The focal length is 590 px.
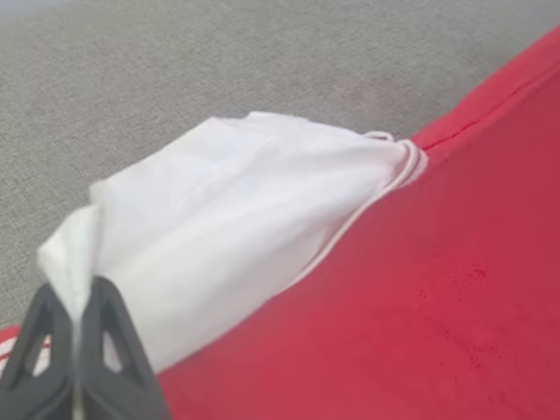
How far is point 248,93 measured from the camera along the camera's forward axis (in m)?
0.390

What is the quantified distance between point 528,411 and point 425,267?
3.16 inches

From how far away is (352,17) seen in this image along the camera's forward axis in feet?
1.578

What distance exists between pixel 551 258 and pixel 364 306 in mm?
116

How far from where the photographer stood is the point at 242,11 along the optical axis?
46.0 centimetres

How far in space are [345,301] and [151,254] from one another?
0.196 m

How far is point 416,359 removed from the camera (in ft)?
0.985

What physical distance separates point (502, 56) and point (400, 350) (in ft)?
0.898

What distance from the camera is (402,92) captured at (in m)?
0.427

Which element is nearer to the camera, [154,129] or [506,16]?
[154,129]

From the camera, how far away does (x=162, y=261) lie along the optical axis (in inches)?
4.83

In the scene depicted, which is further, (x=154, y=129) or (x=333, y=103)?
(x=333, y=103)

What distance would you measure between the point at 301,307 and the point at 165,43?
223 millimetres

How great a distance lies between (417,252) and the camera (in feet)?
1.104

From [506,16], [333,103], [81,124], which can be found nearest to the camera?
[81,124]

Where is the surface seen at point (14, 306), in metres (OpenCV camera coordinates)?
(-0.121, 0.044, 0.252)

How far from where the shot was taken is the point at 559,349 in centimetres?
32.8

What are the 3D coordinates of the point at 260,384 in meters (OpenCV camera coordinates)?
(-0.008, 0.078, 0.266)

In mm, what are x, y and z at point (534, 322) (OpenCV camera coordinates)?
(123, 57, 334)

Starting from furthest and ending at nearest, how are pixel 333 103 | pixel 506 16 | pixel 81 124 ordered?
pixel 506 16
pixel 333 103
pixel 81 124

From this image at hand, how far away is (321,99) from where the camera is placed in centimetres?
40.3

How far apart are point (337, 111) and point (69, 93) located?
0.552ft
